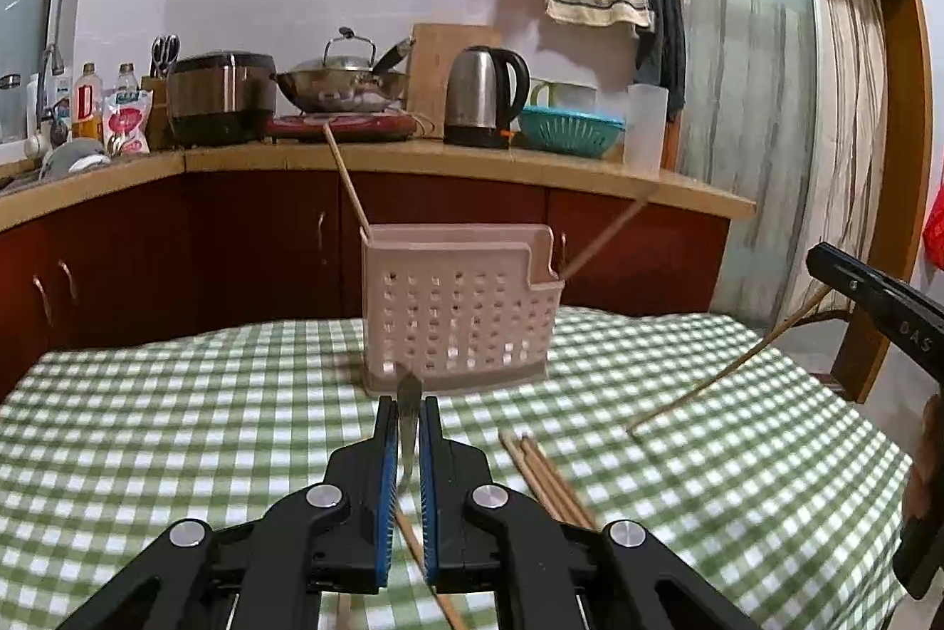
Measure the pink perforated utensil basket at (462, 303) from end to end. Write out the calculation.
Real size ≈ 15.5 cm
Endpoints: (462, 224), (464, 390)
Apparent size = √((464 - 462)² + (390 - 224)²) = 166 px
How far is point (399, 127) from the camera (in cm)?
91.8
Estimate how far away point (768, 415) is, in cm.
35.5
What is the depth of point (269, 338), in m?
0.49
